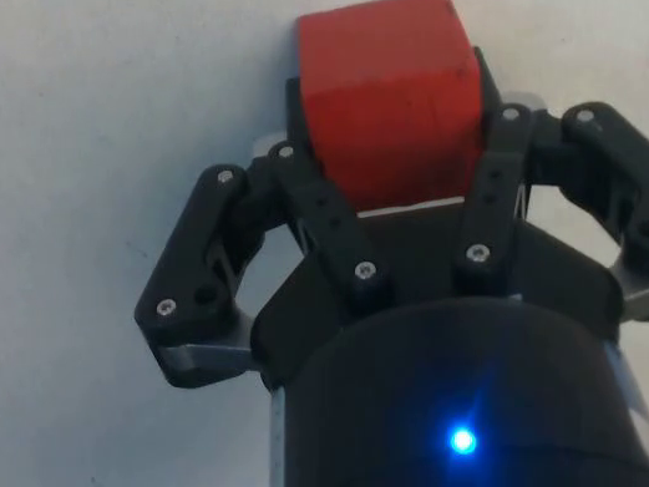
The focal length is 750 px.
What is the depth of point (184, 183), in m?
0.287
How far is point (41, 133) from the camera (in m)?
0.270
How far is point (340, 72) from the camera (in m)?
0.206
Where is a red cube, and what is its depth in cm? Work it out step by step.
Location: (384, 65)
Edge pixels: (305, 118), (481, 87)
Size in the image = √((481 − 305)² + (118 − 87)²) = 179 px
Actual size ≈ 4.7 cm
Distance = focal length × actual size / size in the image = 750 × 4.7 / 179 = 19.7 cm
